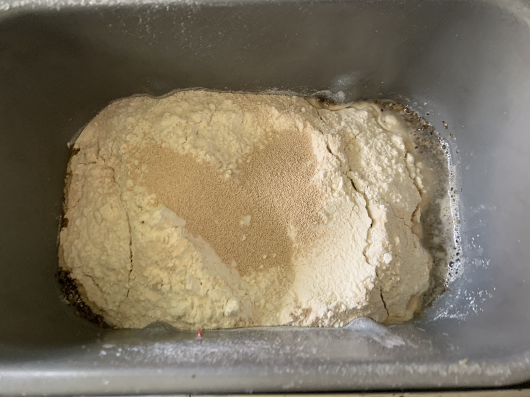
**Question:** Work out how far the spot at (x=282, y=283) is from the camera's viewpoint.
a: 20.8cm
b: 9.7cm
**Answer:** a

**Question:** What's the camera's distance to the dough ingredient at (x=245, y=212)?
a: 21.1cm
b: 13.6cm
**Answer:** a

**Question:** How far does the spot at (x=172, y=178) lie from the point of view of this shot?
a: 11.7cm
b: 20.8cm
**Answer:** b

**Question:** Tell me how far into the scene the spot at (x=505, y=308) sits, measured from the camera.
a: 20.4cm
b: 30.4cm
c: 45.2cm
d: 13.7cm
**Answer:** a

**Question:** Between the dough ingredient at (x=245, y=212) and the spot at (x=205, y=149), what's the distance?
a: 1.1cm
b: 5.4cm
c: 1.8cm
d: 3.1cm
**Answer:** d

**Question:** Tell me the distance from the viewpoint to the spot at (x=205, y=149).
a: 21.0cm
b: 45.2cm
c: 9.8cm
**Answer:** a

